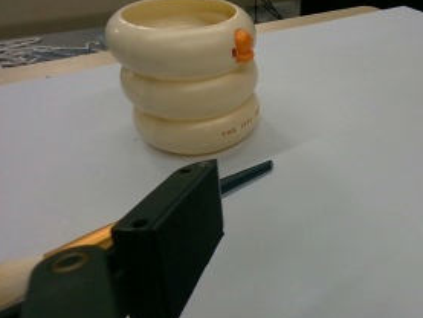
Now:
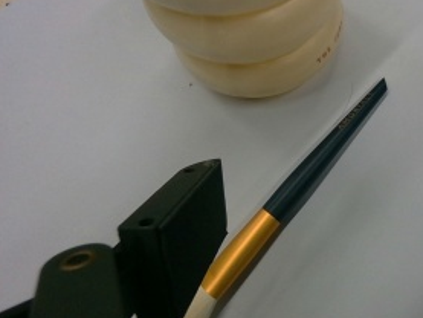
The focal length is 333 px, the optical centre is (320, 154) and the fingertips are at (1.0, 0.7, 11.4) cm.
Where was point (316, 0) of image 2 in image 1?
[230, 88]
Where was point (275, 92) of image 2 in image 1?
[189, 151]
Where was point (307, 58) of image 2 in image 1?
[215, 130]
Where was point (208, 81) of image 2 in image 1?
[144, 133]
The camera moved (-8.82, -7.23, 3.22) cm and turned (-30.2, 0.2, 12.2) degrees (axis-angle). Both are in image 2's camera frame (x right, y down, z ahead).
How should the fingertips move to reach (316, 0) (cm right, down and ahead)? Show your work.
Same point in image 1: (230, 88)
Lens distortion: small
Without the rotation = (230, 88) rotated by (30.2, -0.2, -12.2) degrees = (165, -107)
Parallax in x = 165 − 316 = -151 px
Pixels from centre = 165 − 320 = -155 px
Depth = (focal length × move right − pixels from centre × move ahead) ÷ parallax = (333 × (-8.82) − (-155) × 3.22) ÷ (-151) = (-2937.06 − (-499.1)) ÷ (-151) = -2437.96 ÷ (-151) = 16.1 cm
Right of the camera = (x − centre x) × depth ÷ focal length = (316 − 320) × 16.1 ÷ 333 = -0.2 cm
Down from the camera = (y − centre y) × depth ÷ focal length = (0 − 154) × 16.1 ÷ 333 = -7.4 cm
From the fingertips = (right, down, depth) − fingertips = (-0.2, -7.4, 16.1) − (1.0, 0.7, 11.4) = (-1.2, -8.1, 4.7) cm
Is that point where the fingertips would close? no
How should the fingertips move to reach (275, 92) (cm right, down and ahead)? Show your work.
Same point in image 1: (189, 151)
Lens distortion: small
Without the rotation = (189, 151) rotated by (30.2, -0.2, -12.2) degrees = (152, -7)
Parallax in x = 152 − 275 = -123 px
Pixels from centre = 152 − 320 = -168 px
Depth = (focal length × move right − pixels from centre × move ahead) ÷ parallax = (333 × (-8.82) − (-168) × 3.22) ÷ (-123) = (-2937.06 − (-540.96)) ÷ (-123) = -2396.1 ÷ (-123) = 19.5 cm
Right of the camera = (x − centre x) × depth ÷ focal length = (275 − 320) × 19.5 ÷ 333 = -2.6 cm
Down from the camera = (y − centre y) × depth ÷ focal length = (92 − 154) × 19.5 ÷ 333 = -3.6 cm
From the fingertips = (right, down, depth) − fingertips = (-2.6, -3.6, 19.5) − (1.0, 0.7, 11.4) = (-3.6, -4.3, 8.1) cm
Is that point where the fingertips would close? no
